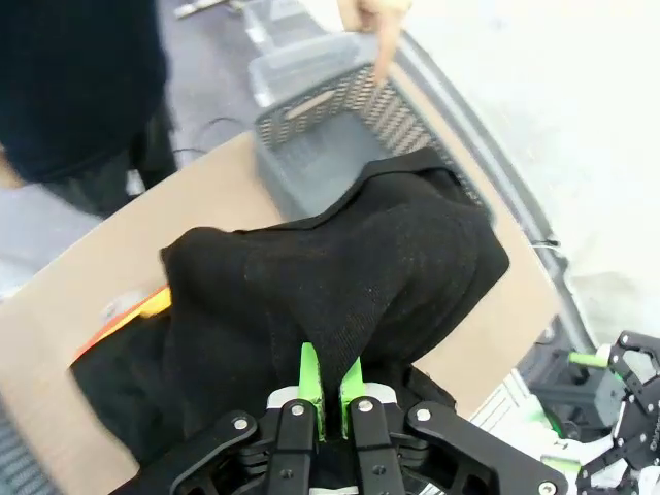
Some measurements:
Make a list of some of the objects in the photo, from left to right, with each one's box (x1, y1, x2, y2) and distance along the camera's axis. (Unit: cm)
clear plastic container: [243, 0, 326, 54], 161.8 cm
clear plastic container: [249, 33, 375, 107], 151.9 cm
gray plastic basket: [256, 64, 490, 220], 57.4 cm

